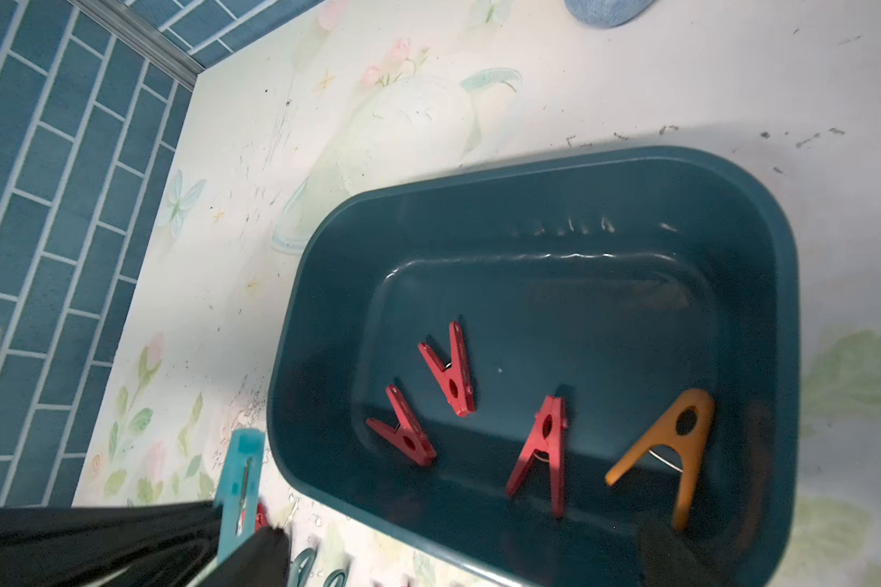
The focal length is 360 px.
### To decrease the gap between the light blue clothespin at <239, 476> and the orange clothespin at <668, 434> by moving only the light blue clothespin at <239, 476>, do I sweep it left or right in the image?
right

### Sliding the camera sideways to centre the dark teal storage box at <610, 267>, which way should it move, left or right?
right

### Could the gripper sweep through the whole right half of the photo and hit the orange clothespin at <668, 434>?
yes

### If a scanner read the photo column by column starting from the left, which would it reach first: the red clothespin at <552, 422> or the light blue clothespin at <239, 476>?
the light blue clothespin

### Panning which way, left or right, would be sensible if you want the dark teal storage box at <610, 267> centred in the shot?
right

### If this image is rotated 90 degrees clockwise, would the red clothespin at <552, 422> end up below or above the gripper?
below

